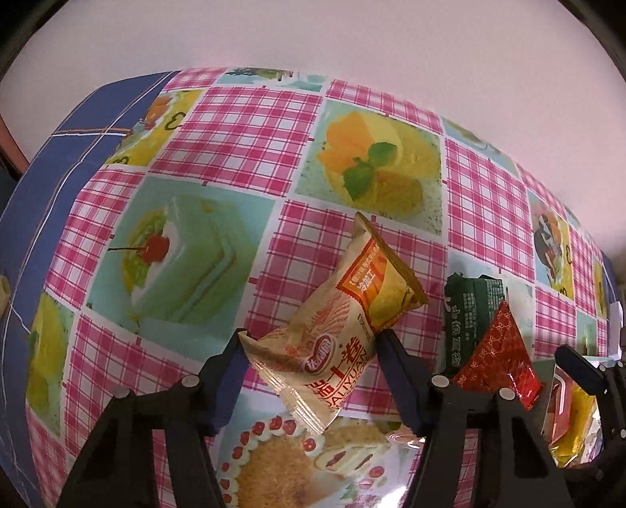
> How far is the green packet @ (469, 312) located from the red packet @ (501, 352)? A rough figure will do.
3 cm
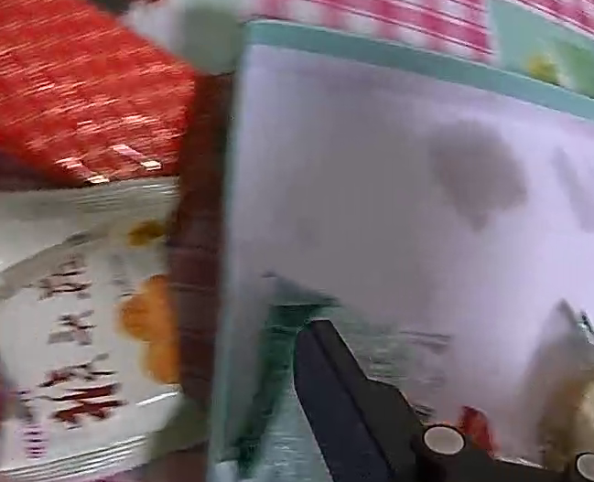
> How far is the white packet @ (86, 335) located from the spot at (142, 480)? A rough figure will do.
5 cm
